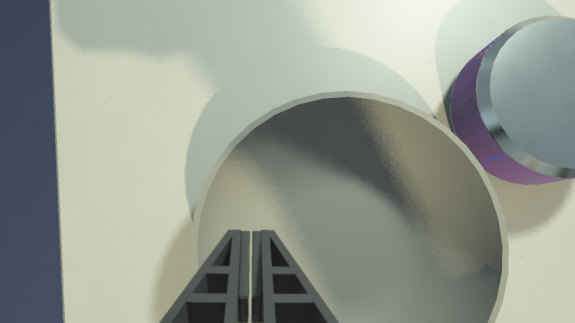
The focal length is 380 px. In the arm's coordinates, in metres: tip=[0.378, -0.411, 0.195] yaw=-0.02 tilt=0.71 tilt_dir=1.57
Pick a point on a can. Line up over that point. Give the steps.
Can: pixel (529, 102)
Going straight down, the gripper lands at: (253, 238)
Gap right in the picture ≈ 0.136 m
Gap up in the picture ≈ 0.068 m
Picture right, in the arm's axes = (cos(yaw), sin(yaw)) = (cos(-0.02), sin(-0.02)) = (1.000, -0.020)
Picture up, in the arm's axes = (-sin(yaw), cos(yaw)) = (0.020, 1.000)
Move = gap right * picture right + gap up * picture up = 0.136 * (1.000, -0.020) + 0.068 * (0.020, 1.000) = (0.137, 0.065) m
New position = tip + move = (0.378, -0.411) + (0.137, 0.065) = (0.515, -0.346) m
Length of the move = sqrt(0.137^2 + 0.065^2) = 0.152 m
Lined up before moving (within 0.02 m)? 0.152 >= 0.02, so no
